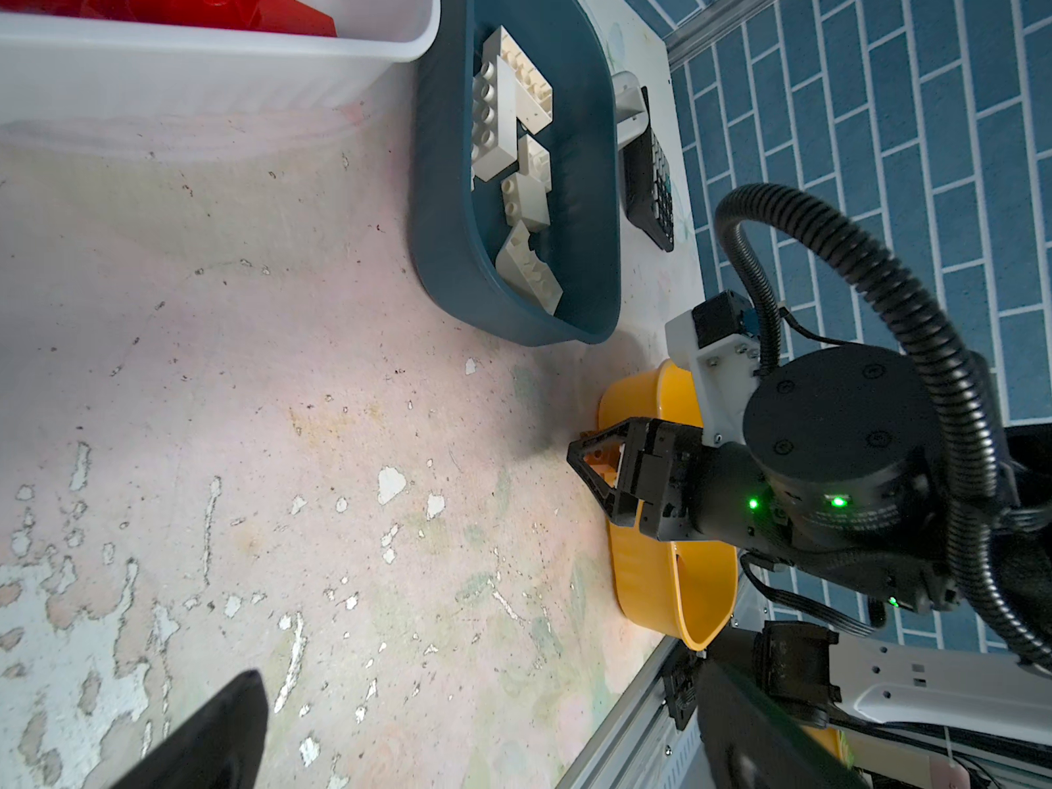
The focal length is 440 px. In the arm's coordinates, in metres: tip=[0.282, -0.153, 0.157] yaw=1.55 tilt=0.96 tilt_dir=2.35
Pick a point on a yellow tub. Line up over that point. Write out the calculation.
Yellow tub: pixel (675, 579)
Where the gripper would land: (239, 595)
Gap right in the picture ~ 0.317 m
Gap up in the picture ~ -0.021 m (as if seen from straight overhead; perspective puts the point's pixel above the landing spot)
Picture right, in the arm's axes = (cos(yaw), sin(yaw)) = (cos(1.55), sin(1.55)) = (0.021, 1.000)
Picture up, in the arm's axes = (-sin(yaw), cos(yaw)) = (-1.000, 0.021)
Move = gap right * picture right + gap up * picture up = 0.317 * (0.021, 1.000) + (-0.021) * (-1.000, 0.021) = (0.028, 0.317) m
Target = tip + move = (0.282, -0.153) + (0.028, 0.317) = (0.310, 0.164) m
Distance to move = sqrt(0.028**2 + 0.317**2) = 0.318 m
Lined up before moving (within 0.02 m)? 0.318 >= 0.02, so no
